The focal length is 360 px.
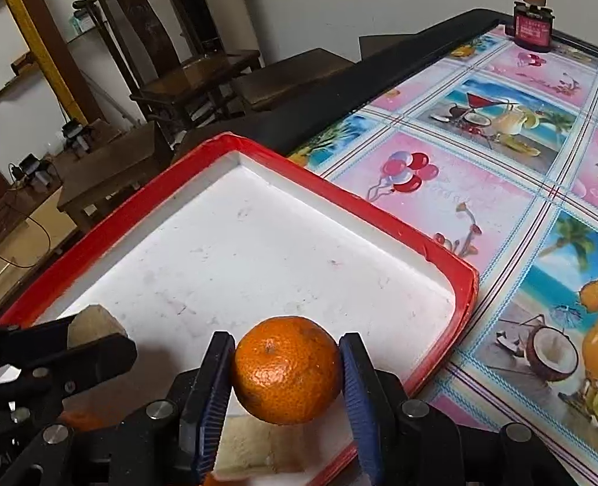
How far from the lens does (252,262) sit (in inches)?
8.29

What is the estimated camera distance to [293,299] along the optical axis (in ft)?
0.622

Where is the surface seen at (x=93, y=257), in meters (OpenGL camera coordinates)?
(-0.144, -0.009, -0.221)

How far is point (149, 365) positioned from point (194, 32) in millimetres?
1711

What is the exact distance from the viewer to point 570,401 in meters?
0.124

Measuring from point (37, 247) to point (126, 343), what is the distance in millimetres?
1614

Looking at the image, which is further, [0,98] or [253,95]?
[0,98]

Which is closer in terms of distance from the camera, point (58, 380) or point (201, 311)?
point (58, 380)

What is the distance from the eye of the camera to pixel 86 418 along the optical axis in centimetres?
14.4

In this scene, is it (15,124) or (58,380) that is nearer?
(58,380)

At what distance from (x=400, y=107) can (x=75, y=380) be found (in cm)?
32.0

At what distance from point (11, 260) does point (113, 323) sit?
1638 millimetres

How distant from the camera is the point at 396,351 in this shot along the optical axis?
6.40 inches

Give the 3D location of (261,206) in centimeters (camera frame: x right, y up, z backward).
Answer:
(-2.5, 2.4, -23.9)

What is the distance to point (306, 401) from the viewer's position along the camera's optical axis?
95 mm

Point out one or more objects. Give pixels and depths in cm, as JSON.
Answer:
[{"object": "small red jar", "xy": [533, 23], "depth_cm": 32.7}, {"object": "colourful fruit-print cloth", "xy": [565, 177], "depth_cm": 21.1}]

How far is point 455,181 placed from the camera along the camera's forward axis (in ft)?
0.761

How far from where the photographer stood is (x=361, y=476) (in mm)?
131
